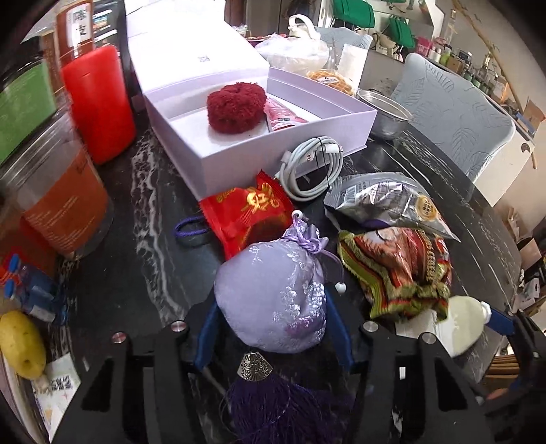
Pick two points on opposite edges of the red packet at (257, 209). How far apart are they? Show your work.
Real span ≈ 5.6 cm
Opposite edges: (212, 231), (287, 196)
Apparent span = √((287 - 212)² + (231 - 196)²) = 83 px
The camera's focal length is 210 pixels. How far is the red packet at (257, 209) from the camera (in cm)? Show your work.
Depth = focal length × real span / apparent span = 210 × 5.6 / 83 = 14.2 cm
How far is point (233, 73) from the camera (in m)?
0.267
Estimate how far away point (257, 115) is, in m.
0.223
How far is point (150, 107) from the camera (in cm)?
19.3
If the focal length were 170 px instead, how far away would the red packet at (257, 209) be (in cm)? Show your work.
Depth = focal length × real span / apparent span = 170 × 5.6 / 83 = 11.5 cm
